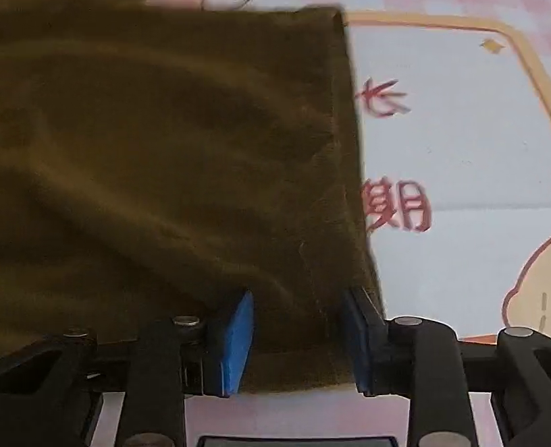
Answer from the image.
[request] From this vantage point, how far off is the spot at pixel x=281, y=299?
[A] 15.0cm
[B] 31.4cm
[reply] A
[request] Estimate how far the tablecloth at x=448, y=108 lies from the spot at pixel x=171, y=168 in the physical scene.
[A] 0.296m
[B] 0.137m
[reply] B
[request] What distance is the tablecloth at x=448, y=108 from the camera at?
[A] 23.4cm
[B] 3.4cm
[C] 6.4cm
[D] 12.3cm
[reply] A
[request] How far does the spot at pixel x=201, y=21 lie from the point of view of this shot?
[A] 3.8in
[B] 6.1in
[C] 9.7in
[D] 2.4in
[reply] C
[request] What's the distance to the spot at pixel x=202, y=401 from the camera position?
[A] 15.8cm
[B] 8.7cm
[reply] A
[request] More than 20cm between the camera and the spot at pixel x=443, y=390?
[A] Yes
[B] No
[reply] B
